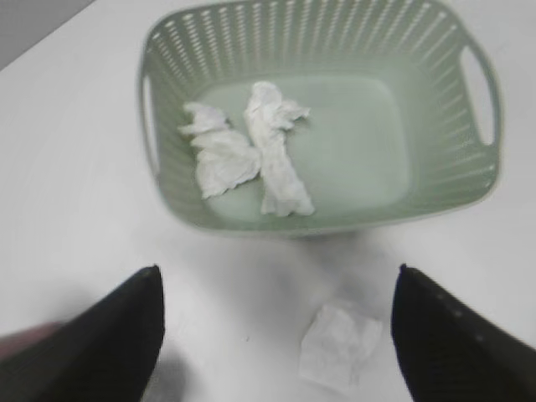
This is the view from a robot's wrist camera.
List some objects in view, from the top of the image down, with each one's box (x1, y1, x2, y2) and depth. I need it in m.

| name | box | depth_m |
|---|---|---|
| green plastic basket | [139, 0, 502, 235] | 0.365 |
| white crumpled tissue | [244, 81, 315, 217] | 0.351 |
| white crumpled tissue | [178, 103, 260, 198] | 0.337 |
| white crumpled tissue | [299, 301, 383, 393] | 0.311 |

